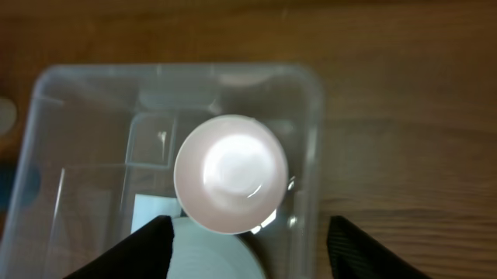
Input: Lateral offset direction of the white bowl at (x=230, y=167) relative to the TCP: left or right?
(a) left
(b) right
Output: a
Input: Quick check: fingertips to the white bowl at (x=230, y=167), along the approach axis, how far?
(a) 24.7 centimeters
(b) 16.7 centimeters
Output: b
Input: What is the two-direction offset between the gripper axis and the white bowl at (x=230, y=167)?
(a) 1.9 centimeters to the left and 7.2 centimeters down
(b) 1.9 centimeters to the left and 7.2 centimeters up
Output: a
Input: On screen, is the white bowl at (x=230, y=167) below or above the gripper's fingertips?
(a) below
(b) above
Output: b
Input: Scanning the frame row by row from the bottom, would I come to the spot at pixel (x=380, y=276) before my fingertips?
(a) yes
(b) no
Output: a
